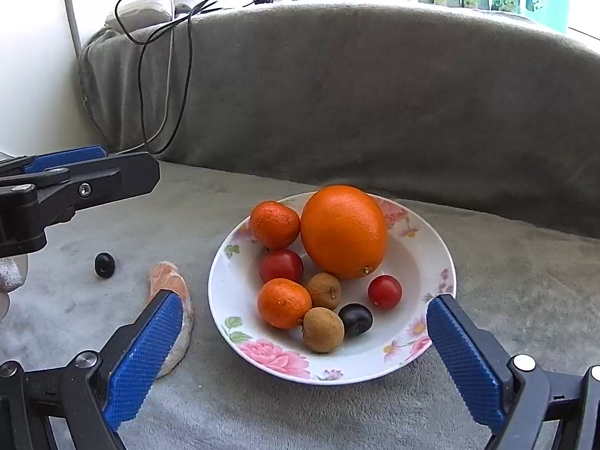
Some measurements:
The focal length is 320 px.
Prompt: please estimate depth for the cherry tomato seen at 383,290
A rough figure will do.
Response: The cherry tomato seen at 383,290 lies at roughly 21 centimetres from the camera.

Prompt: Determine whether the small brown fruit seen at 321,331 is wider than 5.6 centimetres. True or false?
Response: false

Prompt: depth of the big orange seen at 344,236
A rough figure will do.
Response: The big orange seen at 344,236 has a depth from the camera of 21 centimetres.

